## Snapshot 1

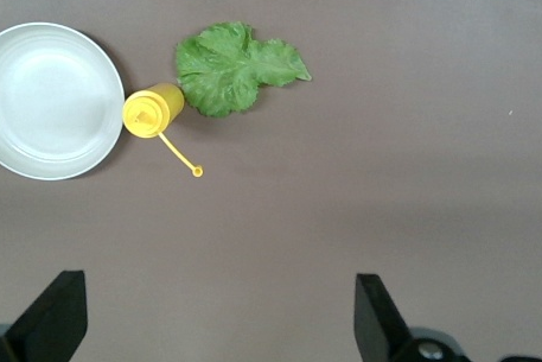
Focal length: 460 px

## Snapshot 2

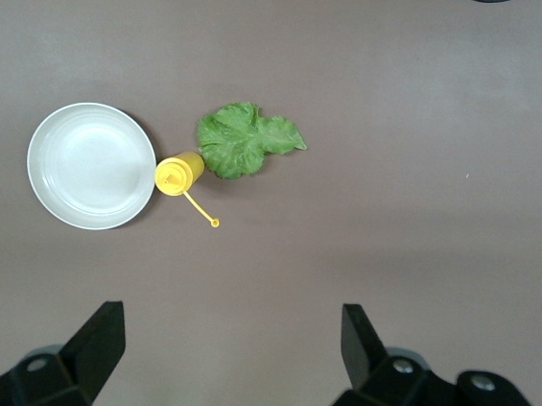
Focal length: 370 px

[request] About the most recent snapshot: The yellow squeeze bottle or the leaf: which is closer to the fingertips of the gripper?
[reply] the yellow squeeze bottle
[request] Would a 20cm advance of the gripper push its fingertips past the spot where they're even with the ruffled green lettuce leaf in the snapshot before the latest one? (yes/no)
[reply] no
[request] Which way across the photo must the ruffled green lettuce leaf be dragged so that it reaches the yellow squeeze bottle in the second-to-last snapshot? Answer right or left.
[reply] left
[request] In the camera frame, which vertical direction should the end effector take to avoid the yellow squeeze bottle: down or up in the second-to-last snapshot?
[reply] down
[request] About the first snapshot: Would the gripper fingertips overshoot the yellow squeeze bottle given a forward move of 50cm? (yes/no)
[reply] yes
